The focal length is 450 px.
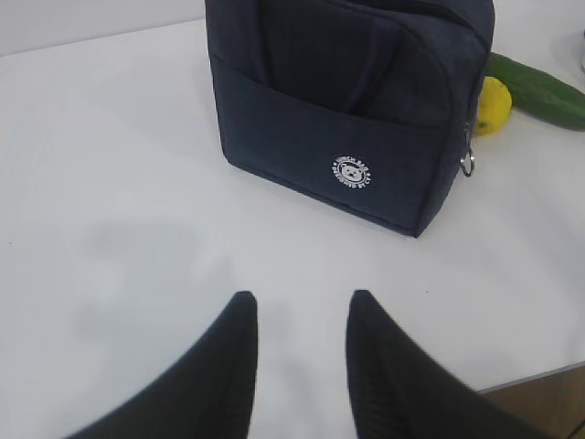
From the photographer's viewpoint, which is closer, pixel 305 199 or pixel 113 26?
pixel 305 199

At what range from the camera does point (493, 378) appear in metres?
0.338

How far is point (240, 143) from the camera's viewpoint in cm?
43.3

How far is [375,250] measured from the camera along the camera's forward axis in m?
0.411

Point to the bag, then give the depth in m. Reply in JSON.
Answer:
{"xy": [347, 91], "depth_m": 0.324}

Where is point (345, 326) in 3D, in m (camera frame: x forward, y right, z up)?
(0.368, 0.044, -0.100)

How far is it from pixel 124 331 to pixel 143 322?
1.6 cm

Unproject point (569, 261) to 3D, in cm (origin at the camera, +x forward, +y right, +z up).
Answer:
(39.5, 24.0, -4.9)

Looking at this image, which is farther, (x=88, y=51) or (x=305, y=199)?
(x=88, y=51)

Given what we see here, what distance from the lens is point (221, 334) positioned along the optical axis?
93 mm

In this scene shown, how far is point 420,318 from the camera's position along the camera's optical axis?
1.210 ft

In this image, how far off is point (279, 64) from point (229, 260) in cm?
17.9

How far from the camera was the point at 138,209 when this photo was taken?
45.3 centimetres

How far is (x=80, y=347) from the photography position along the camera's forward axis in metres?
0.368

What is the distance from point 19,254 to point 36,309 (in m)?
0.067

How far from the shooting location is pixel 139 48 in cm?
62.6

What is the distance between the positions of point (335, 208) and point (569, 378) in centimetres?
23.2

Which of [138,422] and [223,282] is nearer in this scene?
[138,422]
